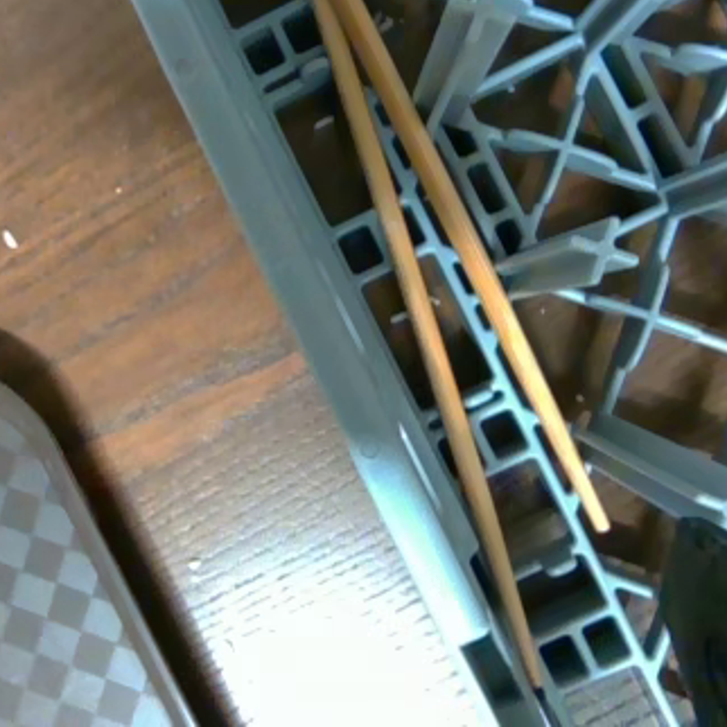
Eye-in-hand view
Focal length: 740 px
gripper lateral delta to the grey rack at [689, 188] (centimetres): 10.8 right
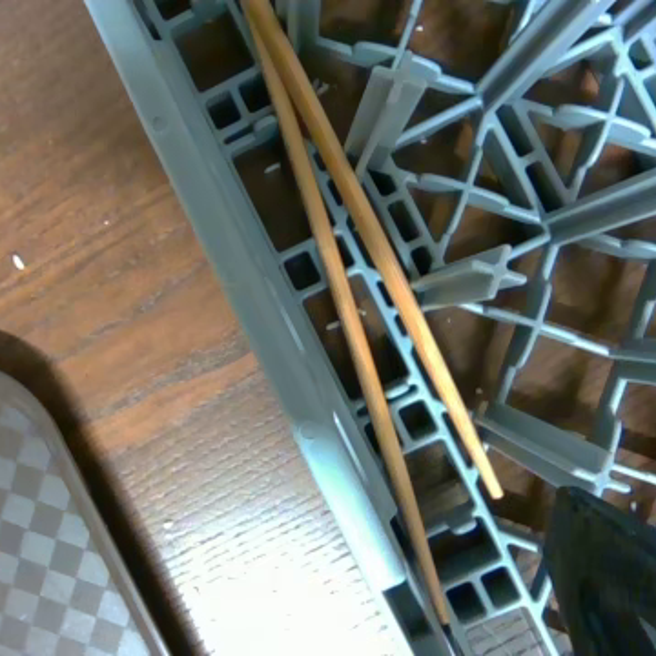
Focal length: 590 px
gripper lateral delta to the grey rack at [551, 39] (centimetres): 8.5 right
